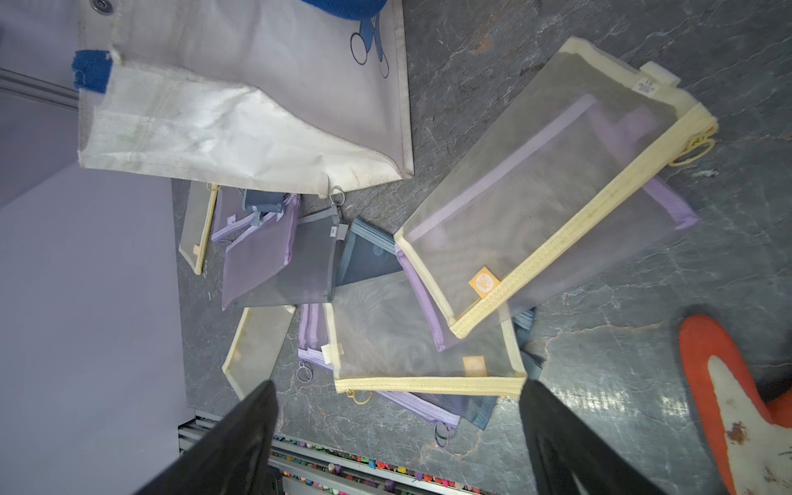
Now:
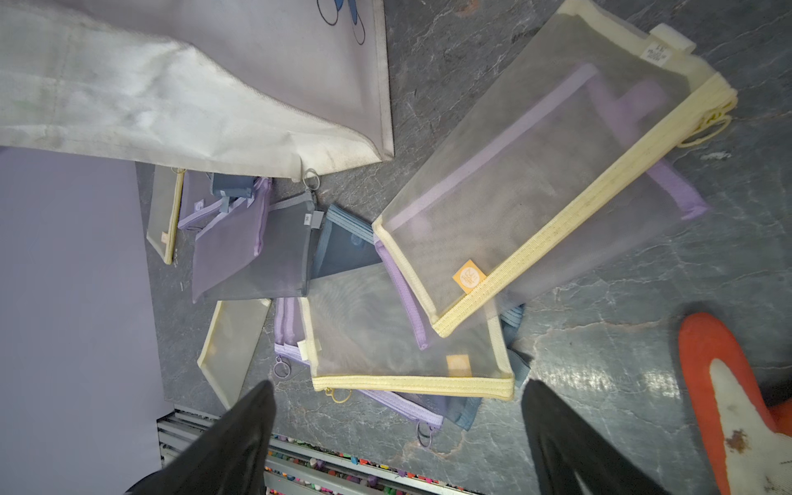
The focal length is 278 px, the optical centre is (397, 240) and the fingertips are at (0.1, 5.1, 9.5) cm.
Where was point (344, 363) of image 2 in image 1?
[365, 366]
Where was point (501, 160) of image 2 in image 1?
[512, 177]
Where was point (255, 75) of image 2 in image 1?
[301, 109]
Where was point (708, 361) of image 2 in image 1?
[706, 358]
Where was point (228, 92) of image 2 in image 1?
[279, 123]
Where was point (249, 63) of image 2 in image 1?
[297, 99]
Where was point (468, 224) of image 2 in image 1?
[483, 235]
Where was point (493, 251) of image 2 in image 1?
[505, 259]
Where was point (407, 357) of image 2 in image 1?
[426, 359]
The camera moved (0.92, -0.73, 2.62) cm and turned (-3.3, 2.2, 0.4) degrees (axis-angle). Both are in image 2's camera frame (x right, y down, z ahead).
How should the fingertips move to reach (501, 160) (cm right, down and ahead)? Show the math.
Match in image 1: (512, 177)
Lens distortion: small
With the camera's turn undone = (512, 177) rotated by (3.3, -2.2, -0.4) degrees = (501, 160)
Shift in x = 501 - 501 = 0 px, too small to triangulate
Depth: about 22.2 cm
Right of the camera: about 8.3 cm
Down from the camera: about -6.0 cm
From the fingertips = (right, down, depth) - fingertips = (8.3, -6.0, 22.2) - (0.1, 5.1, 9.5) = (8.2, -11.1, 12.7) cm
Between the fingers? no
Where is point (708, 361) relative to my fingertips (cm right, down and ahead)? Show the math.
Match in image 1: (706, 358)
Lens distortion: small
With the camera's turn undone = (706, 358) rotated by (3.3, -2.2, -0.4) degrees = (678, 333)
Shift in x = 678 - 708 = -30 px
Pixels from centre = 678 - 397 = 281 px
Depth = (focal length * move right - pixels from centre * move ahead) / shift = (278 * 0.92 - 281 * 2.62) / (-30) = (255.76 - 736.22) / (-30) = -480.46 / (-30) = 16.0 cm
Right of the camera: about 17.9 cm
Down from the camera: about 6.5 cm
From the fingertips = (right, down, depth) - fingertips = (17.9, 6.5, 16.0) - (0.1, 5.1, 9.5) = (17.8, 1.4, 6.5) cm
Between the fingers? no
